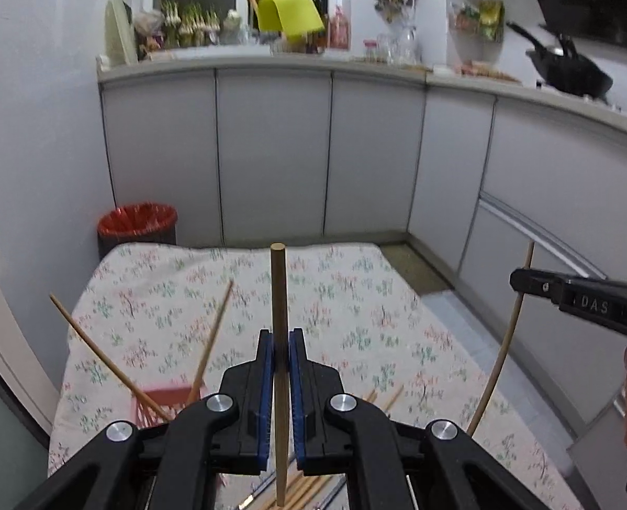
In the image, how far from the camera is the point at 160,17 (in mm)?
1099

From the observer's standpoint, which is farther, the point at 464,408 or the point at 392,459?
the point at 464,408

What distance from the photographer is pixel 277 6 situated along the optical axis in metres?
0.987

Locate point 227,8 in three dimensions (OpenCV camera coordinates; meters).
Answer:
(-0.401, -1.267, 1.252)

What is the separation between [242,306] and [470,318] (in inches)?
33.56

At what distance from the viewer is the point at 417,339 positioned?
494 millimetres

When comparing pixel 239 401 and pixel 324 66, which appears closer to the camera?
pixel 239 401

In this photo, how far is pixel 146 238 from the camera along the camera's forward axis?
0.801 metres

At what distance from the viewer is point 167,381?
380 millimetres

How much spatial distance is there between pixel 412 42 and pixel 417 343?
156.3cm

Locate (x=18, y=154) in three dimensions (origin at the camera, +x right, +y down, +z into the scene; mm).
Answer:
(-551, -198, 395)

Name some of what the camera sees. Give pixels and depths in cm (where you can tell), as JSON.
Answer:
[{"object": "wooden chopstick", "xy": [280, 377]}, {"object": "table", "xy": [339, 293], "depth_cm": 58.5}]

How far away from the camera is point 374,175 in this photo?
1.237 meters

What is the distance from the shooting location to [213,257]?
64.6cm

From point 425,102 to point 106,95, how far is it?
1174 millimetres

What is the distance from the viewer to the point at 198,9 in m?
1.179

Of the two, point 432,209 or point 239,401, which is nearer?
point 239,401

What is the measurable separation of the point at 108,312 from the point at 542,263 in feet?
3.301
